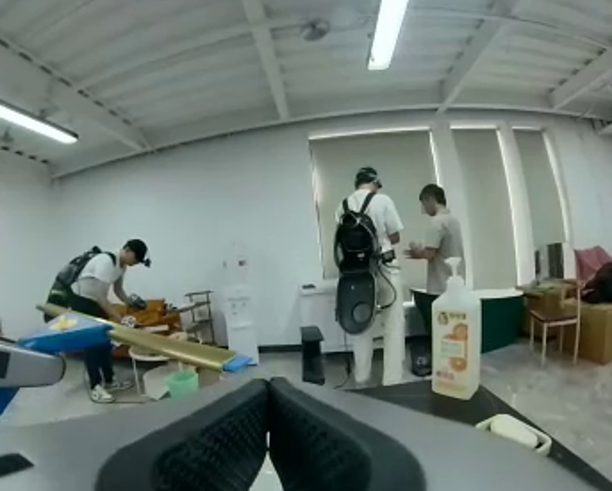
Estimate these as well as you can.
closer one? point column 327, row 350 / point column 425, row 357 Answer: Point column 425, row 357.
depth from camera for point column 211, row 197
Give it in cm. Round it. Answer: About 327 cm.
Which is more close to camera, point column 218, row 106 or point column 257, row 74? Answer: Point column 257, row 74.
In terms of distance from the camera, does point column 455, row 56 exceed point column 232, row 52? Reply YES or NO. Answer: YES.
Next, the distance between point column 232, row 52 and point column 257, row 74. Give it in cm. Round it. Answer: About 41 cm.
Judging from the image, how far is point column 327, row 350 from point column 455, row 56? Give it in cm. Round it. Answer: About 341 cm.
